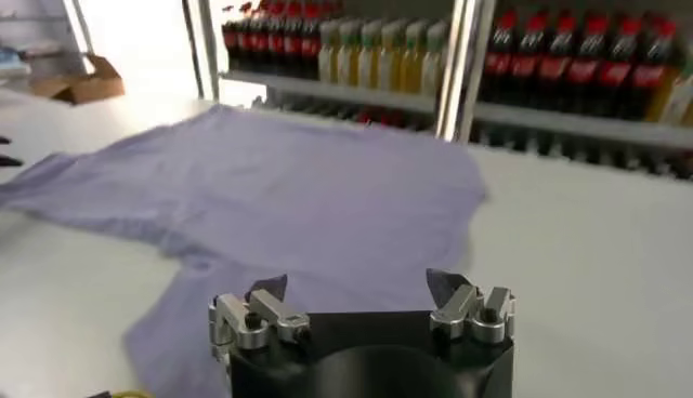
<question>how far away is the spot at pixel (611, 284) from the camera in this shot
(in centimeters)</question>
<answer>About 26.0 cm from the camera.</answer>
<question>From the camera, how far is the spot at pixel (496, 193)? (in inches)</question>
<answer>I'd estimate 13.7 in.</answer>
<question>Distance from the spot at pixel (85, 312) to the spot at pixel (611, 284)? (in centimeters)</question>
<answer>Around 38.9 cm.</answer>
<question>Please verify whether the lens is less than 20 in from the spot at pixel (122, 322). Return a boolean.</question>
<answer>true</answer>
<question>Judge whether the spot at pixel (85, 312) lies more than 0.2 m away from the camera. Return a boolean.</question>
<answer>true</answer>
